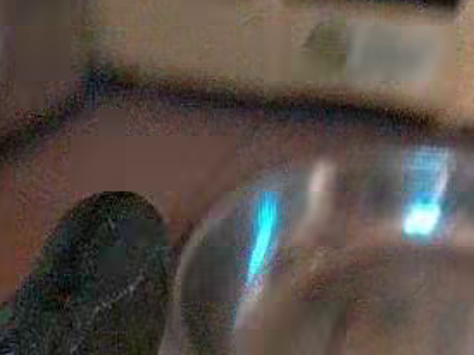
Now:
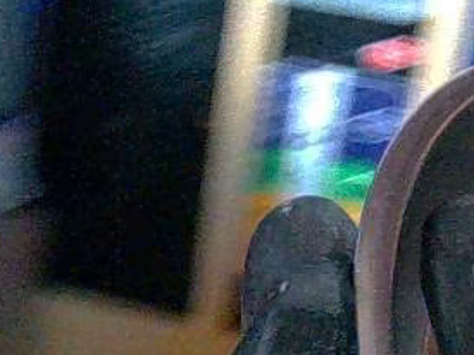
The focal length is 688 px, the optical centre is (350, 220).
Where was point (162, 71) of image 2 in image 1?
out of view
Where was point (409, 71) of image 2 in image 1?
out of view
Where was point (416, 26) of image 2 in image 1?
out of view
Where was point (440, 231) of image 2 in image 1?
on the gripper
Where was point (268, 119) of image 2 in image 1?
out of view
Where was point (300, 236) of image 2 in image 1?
on the gripper
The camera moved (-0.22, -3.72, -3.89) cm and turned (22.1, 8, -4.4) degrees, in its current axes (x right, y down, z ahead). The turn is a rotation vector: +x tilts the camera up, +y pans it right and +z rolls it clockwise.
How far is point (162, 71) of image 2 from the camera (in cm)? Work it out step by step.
Match in image 1: out of view, so can't triangulate
Depth ≈ 32.4 cm
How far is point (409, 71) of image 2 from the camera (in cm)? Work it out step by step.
Match in image 1: out of view, so can't triangulate
Depth ≈ 31.2 cm
